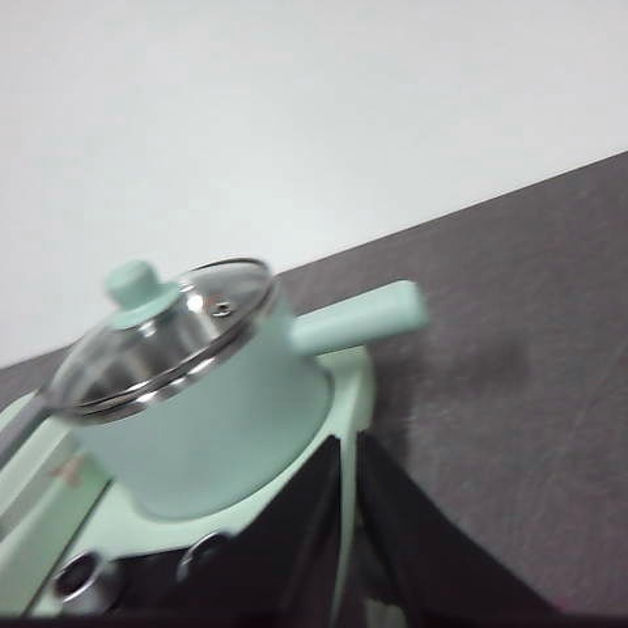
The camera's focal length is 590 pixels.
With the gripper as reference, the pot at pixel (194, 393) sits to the left.
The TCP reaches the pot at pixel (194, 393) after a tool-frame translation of 3.2 inches to the left, 3.2 inches down and 6.7 inches forward.
